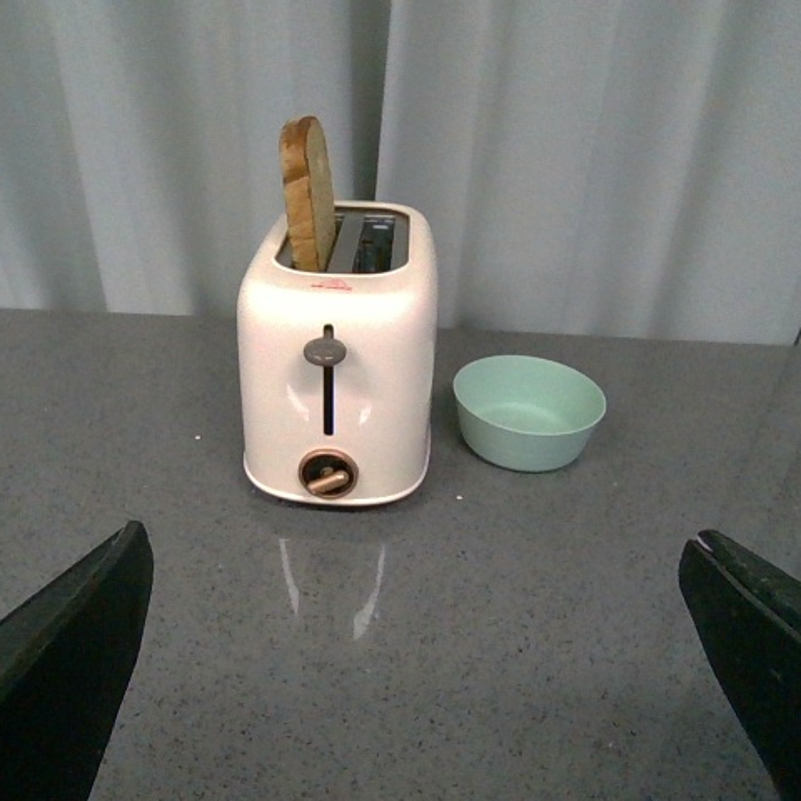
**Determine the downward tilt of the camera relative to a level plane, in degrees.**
31 degrees

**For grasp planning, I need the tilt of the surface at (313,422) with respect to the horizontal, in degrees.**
89 degrees

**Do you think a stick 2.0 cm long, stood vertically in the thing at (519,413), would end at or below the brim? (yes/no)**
yes

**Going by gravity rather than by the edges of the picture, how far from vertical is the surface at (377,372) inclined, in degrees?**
1 degree

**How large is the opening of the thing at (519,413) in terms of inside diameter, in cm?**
11.9 cm

